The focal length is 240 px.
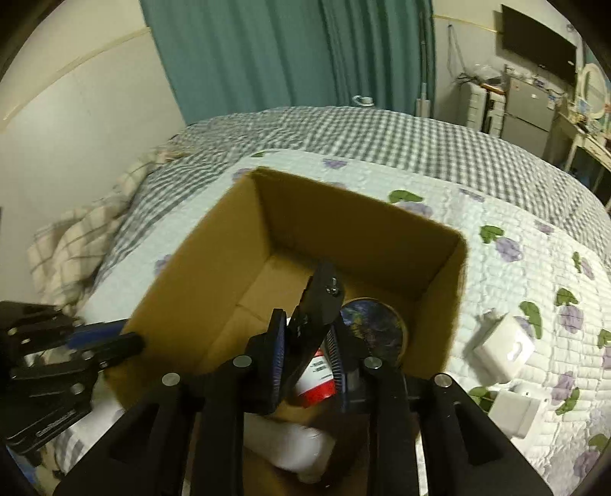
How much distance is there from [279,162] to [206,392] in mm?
385

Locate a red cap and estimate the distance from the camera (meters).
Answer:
(319,377), 0.155 meters

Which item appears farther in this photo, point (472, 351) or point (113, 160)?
point (113, 160)

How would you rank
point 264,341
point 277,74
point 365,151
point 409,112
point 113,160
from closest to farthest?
1. point 264,341
2. point 365,151
3. point 113,160
4. point 277,74
5. point 409,112

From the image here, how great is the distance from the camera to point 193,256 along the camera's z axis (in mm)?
173

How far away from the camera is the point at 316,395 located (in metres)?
0.154

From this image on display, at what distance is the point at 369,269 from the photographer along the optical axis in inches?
8.54

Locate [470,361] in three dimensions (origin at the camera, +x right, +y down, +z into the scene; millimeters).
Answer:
(156, 100, 166)

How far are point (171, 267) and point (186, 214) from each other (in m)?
0.206

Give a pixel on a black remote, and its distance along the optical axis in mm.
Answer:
(320, 298), 97 mm

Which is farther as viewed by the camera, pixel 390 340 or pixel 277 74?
pixel 277 74

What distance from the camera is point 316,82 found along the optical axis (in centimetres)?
149.7

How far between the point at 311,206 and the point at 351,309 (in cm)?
9.6

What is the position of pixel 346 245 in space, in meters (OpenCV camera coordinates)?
(0.037, -0.010, 0.208)

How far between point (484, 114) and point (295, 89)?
4.368ft

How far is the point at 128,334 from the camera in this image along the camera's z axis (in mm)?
124

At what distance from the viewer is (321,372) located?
0.513ft

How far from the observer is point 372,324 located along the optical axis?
19.0cm

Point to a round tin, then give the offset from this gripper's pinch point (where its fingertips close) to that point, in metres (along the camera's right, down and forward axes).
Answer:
(377, 327), offset (0.061, 0.025, 0.058)

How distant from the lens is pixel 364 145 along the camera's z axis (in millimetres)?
394
